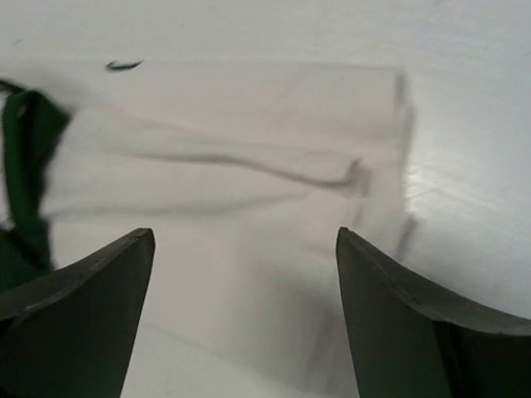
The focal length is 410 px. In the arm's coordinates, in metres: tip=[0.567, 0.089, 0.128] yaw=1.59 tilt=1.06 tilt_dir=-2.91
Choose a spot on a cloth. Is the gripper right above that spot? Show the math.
Cloth: pixel (244, 161)
Spot straight below the gripper: (314, 244)
Offset right in the picture ≈ -0.045 m
Offset up in the picture ≈ 0.054 m
Picture right, in the arm's axes = (cos(yaw), sin(yaw)) = (cos(1.59), sin(1.59)) = (-0.019, 1.000)
Picture up, in the arm's axes = (-sin(yaw), cos(yaw)) = (-1.000, -0.019)
Move = offset right × picture right + offset up × picture up = -0.045 × (-0.019, 1.000) + 0.054 × (-1.000, -0.019) = (-0.053, -0.046) m
New position = tip + move = (0.567, 0.089) + (-0.053, -0.046) = (0.514, 0.043) m
Length of the move = √((-0.053)² + (-0.046)²) = 0.070 m
Lined up (within 0.02 m)? 0.070 ≥ 0.02, so no
